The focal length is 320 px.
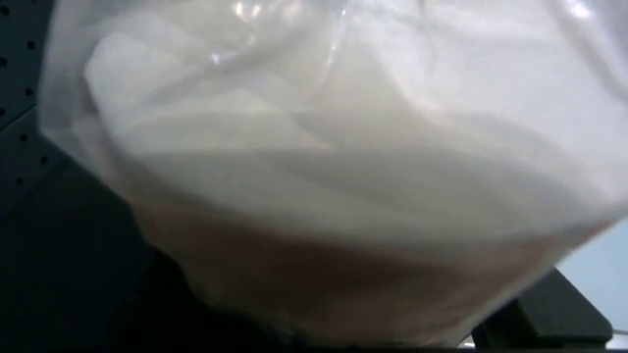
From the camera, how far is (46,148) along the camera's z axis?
0.847 ft

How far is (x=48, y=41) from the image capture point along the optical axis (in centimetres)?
24.7

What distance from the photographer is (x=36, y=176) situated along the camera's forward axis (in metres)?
0.26

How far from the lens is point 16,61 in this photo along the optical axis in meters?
0.24

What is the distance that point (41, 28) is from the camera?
24.5cm
